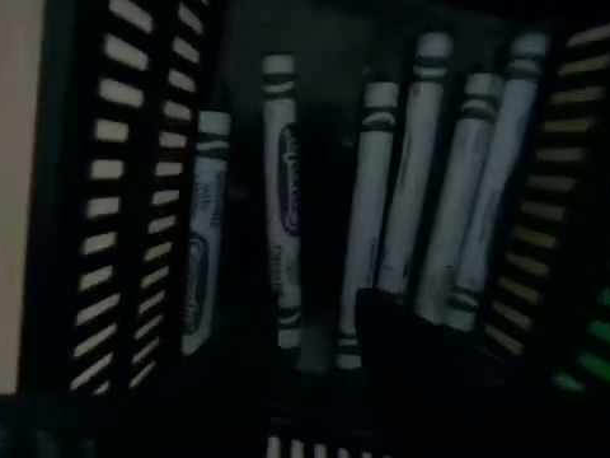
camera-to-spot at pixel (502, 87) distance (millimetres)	105
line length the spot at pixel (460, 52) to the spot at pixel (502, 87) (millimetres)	14
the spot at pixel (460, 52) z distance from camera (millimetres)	108
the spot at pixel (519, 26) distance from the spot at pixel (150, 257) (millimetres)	109
